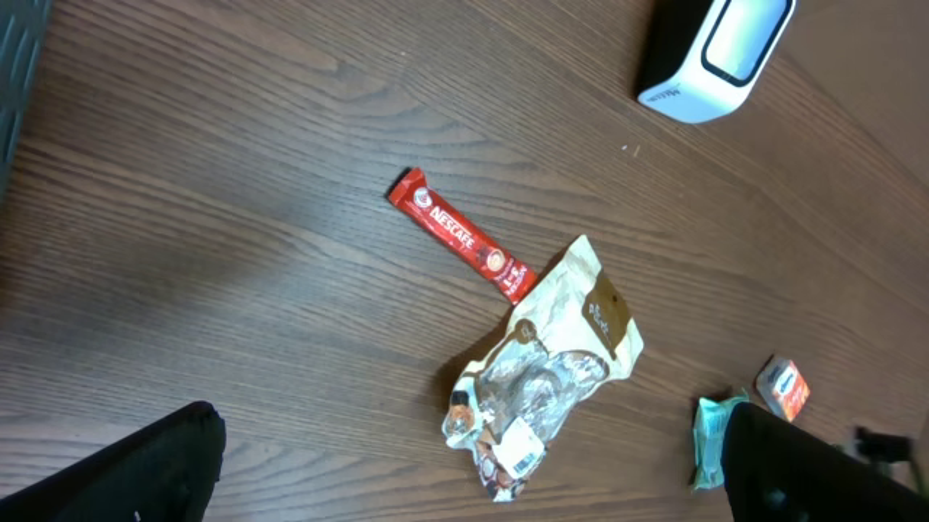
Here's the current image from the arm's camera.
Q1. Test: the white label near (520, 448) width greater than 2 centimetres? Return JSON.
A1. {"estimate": true}

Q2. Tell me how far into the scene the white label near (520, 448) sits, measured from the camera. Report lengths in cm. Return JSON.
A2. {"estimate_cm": 41.7}

